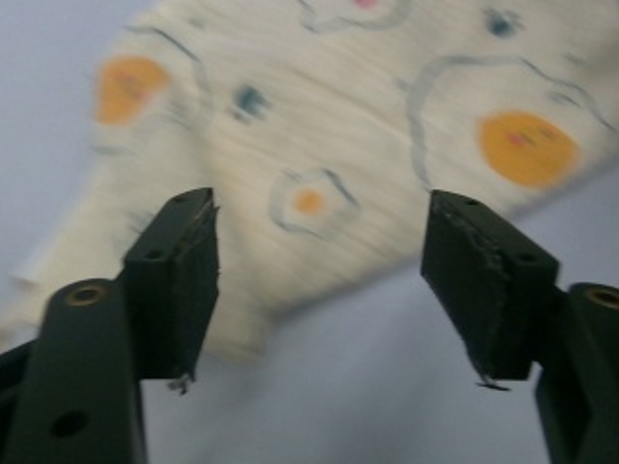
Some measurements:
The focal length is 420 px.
farther from lens, point [356, 107] or point [161, 441]:
Point [356, 107]
distance from point [316, 254] to point [111, 149]:
10.3 centimetres
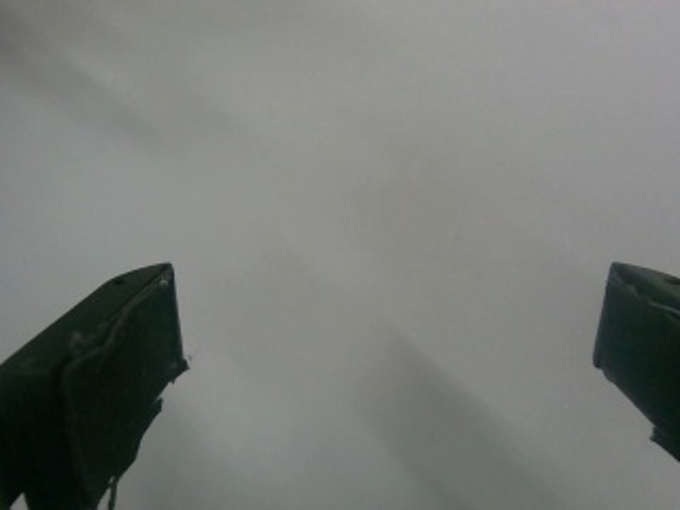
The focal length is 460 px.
farther from lens, point [644, 147] or point [642, 483]:
Point [644, 147]
distance from point [355, 81] to point [642, 483]:
19.6 centimetres
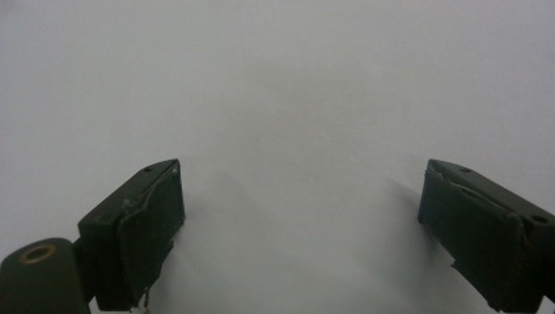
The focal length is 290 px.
distance from point [437, 126] to point [384, 189]:
4.3 centimetres
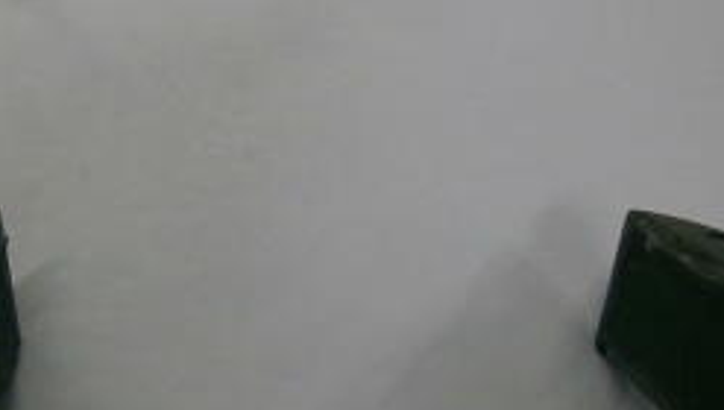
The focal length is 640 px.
distance from point [364, 180] to point [344, 285]:
1.8 centimetres
